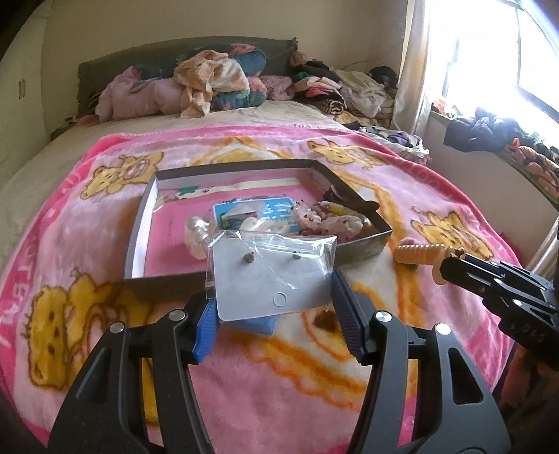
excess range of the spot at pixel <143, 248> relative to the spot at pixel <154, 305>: 45 millimeters
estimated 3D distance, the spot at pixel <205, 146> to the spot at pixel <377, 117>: 1604 millimeters
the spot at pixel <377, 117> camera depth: 1525 millimeters
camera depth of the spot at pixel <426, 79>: 1147 millimeters
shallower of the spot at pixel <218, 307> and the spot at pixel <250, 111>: the spot at pixel <218, 307>
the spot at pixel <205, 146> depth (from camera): 498 millimeters
